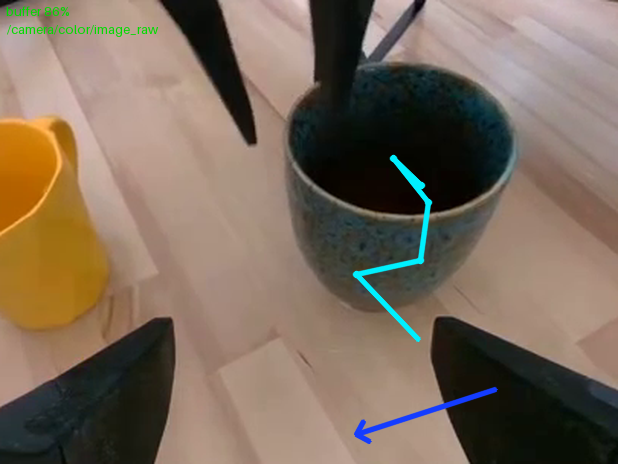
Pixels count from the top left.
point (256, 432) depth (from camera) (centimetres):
25.2
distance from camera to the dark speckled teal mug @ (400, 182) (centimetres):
29.2
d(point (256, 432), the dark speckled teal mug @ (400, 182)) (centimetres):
16.0
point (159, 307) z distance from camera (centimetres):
29.7
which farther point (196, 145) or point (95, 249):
point (196, 145)
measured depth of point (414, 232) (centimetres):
20.6
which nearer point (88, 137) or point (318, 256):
point (318, 256)
